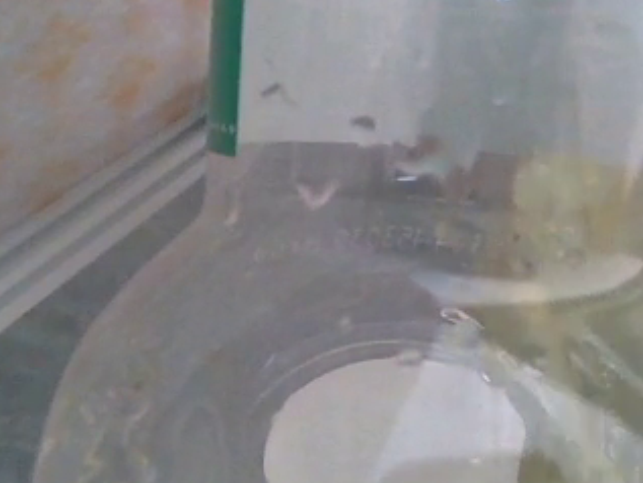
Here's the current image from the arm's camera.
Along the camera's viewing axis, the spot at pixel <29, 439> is 45.7cm out.
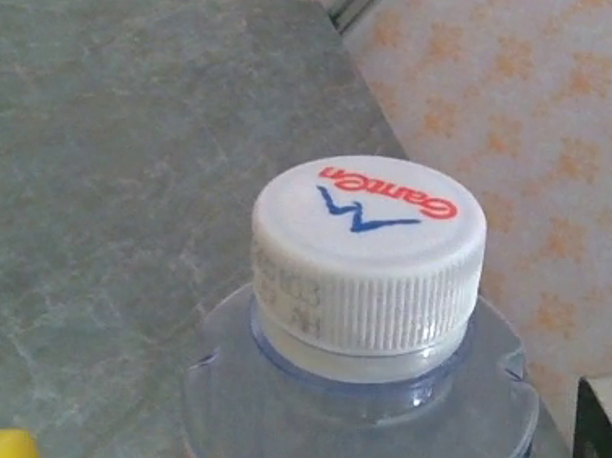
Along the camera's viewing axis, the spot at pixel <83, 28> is 57.9cm out.
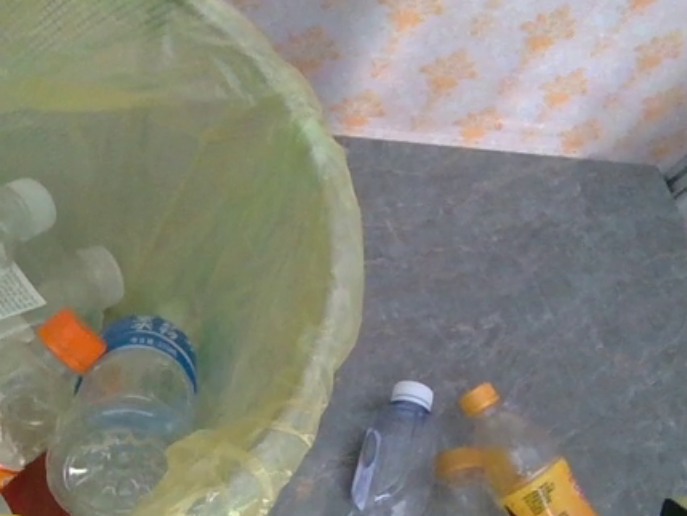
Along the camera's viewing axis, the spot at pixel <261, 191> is 26.7cm out.
